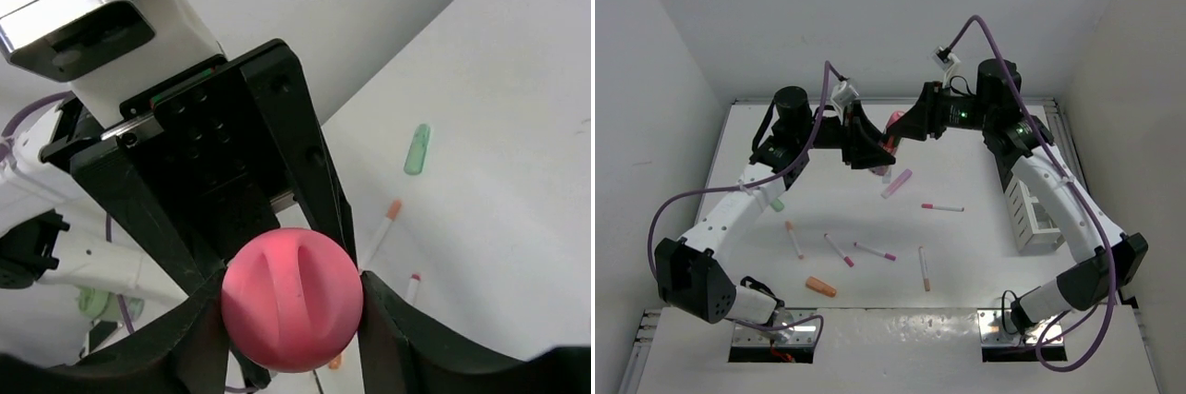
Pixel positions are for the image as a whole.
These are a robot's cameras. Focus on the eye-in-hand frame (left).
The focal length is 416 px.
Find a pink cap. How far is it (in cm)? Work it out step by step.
Pixel: (292, 299)
Edges: (292, 228), (292, 371)
Size in pixels = 371 - 228 = 143 px
Physical size ≈ 4.1 cm
Depth = focal length · physical size / size in pixels = 416 · 4.1 / 143 = 11.9 cm
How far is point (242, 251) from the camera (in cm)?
13.0
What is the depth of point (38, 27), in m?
0.12
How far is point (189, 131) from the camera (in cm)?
17.6
